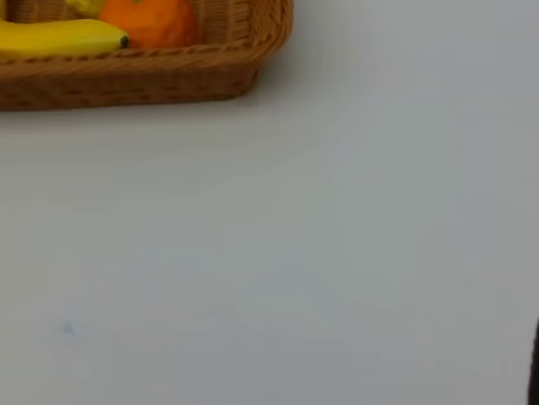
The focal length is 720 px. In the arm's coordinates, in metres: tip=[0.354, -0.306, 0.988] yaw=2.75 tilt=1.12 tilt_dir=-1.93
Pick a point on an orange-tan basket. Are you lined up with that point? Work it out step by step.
Orange-tan basket: at (95, 87)
Spot straight below the gripper: below the picture
Offset right in the picture ≈ -0.116 m
Offset up in the picture ≈ 0.347 m
Picture right, in the arm's axes = (cos(yaw), sin(yaw)) = (cos(2.75), sin(2.75)) = (-0.924, 0.382)
Picture up, in the arm's axes = (-sin(yaw), cos(yaw)) = (-0.382, -0.924)
Move = offset right · picture right + offset up · picture up = -0.116 · (-0.924, 0.382) + 0.347 · (-0.382, -0.924) = (-0.025, -0.365) m
Goal = tip + move = (0.354, -0.306) + (-0.025, -0.365) = (0.329, -0.671) m
Distance to move = √((-0.025)² + (-0.365)²) = 0.366 m
Lined up (within 0.02 m)? 0.366 ≥ 0.02, so no
